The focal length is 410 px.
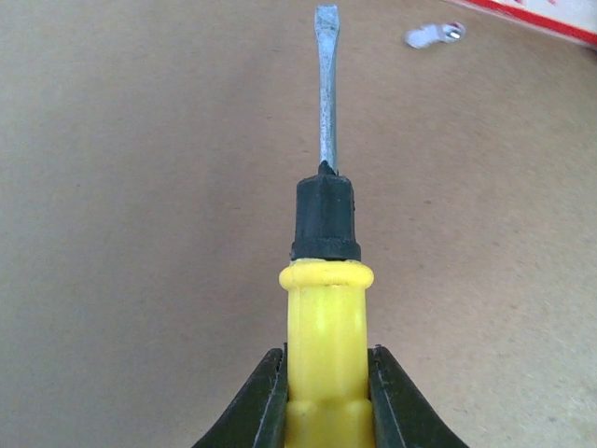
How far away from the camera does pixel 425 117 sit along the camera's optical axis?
165 mm

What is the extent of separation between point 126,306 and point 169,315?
0.024 m

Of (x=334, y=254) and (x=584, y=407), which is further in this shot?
(x=584, y=407)

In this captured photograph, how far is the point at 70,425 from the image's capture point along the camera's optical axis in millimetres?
208

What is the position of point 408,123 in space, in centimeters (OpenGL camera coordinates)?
(4.6, 4.2, -16.6)

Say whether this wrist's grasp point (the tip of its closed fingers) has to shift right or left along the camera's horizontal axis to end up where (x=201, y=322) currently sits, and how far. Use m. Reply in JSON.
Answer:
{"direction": "left", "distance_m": 0.052}

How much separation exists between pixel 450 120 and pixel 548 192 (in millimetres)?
48

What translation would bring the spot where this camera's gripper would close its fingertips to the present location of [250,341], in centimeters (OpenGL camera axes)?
(-2.8, -1.8, -8.7)

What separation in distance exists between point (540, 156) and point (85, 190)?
21.1 centimetres

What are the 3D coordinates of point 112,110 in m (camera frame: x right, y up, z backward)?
(-0.094, 0.057, -0.208)

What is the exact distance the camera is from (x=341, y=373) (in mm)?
71

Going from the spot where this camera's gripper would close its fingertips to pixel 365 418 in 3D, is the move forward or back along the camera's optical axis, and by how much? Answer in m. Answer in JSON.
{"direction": "back", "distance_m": 0.036}

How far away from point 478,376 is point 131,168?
183mm

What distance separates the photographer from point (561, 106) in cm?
15.0

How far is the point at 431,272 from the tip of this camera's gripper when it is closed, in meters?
0.081

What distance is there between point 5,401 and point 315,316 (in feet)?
0.744

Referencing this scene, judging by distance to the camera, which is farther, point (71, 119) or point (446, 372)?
point (71, 119)

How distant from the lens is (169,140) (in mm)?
199

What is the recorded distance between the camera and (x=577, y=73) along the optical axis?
148 millimetres

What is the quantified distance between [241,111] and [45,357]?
6.31 inches

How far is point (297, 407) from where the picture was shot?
2.65 inches

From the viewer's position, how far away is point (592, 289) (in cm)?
14.5

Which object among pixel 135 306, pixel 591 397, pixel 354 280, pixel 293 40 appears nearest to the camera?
pixel 354 280

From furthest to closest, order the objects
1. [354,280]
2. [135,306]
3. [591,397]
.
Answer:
[135,306], [591,397], [354,280]

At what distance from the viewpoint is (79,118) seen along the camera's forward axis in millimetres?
212

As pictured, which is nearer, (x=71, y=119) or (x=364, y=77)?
(x=364, y=77)

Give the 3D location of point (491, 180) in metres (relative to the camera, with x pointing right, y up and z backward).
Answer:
(0.077, 0.017, -0.157)
